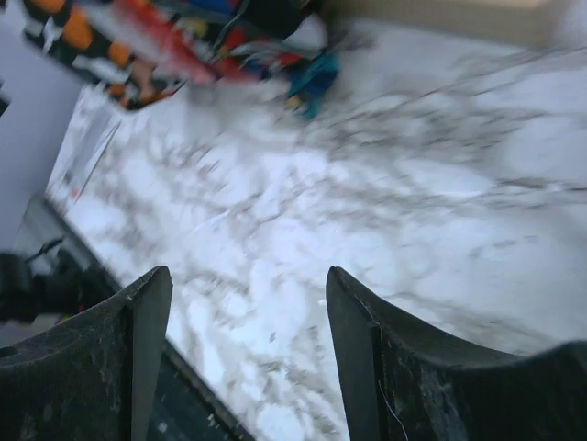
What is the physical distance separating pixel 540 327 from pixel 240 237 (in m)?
0.27

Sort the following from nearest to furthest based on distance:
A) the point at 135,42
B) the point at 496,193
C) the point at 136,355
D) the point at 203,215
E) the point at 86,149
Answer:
1. the point at 136,355
2. the point at 135,42
3. the point at 496,193
4. the point at 203,215
5. the point at 86,149

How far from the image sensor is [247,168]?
0.43 meters

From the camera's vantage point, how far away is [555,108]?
0.28 metres

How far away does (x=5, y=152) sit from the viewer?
0.69 m

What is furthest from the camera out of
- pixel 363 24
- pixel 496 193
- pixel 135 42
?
pixel 363 24

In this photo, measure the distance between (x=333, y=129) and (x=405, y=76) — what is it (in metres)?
0.08

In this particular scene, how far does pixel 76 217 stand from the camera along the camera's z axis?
63.9 centimetres

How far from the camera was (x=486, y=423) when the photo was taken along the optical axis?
5.0cm

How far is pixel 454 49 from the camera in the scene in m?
0.33

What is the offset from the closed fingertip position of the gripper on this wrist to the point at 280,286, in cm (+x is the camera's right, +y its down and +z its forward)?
(0.3, 4.4, 23.9)

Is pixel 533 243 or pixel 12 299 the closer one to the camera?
pixel 533 243

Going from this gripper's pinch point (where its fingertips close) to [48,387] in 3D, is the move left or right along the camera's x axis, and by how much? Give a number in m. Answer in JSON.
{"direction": "left", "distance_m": 0.023}

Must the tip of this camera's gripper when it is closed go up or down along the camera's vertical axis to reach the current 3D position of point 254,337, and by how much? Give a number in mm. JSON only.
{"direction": "down", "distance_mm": 97}

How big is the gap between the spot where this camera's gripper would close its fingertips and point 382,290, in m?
0.20

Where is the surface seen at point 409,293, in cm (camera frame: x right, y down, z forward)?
(9.0, 5.7, 31.7)

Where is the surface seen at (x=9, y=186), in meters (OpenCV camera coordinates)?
(-0.540, -0.066, 0.712)

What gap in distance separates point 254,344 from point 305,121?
22.8cm

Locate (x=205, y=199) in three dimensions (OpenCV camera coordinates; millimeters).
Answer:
(-104, -24, 464)

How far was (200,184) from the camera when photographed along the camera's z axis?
474 millimetres

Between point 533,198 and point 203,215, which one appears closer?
point 533,198

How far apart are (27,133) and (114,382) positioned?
78.1 centimetres

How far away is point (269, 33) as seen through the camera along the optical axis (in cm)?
25.0

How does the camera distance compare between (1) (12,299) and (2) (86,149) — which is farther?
(2) (86,149)

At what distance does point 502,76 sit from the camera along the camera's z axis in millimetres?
302

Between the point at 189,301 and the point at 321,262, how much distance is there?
0.597ft

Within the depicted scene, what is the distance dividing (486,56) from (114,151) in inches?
20.16
